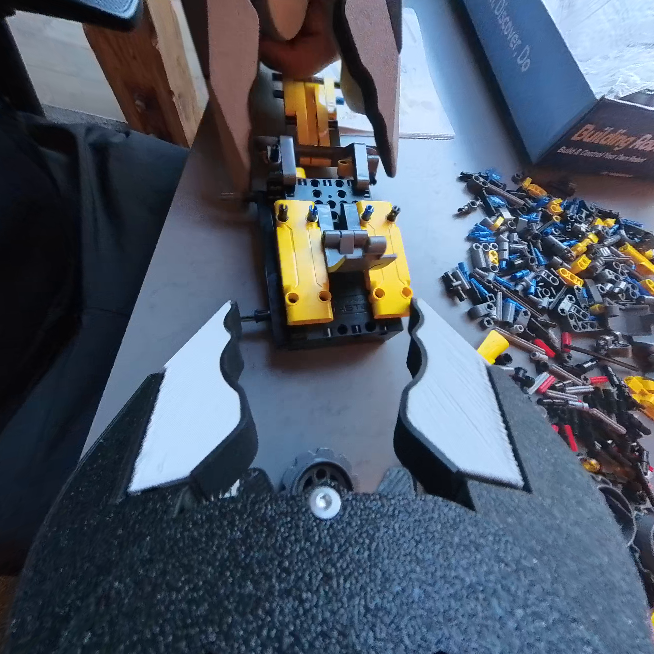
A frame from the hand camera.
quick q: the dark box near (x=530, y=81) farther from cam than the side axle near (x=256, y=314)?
yes

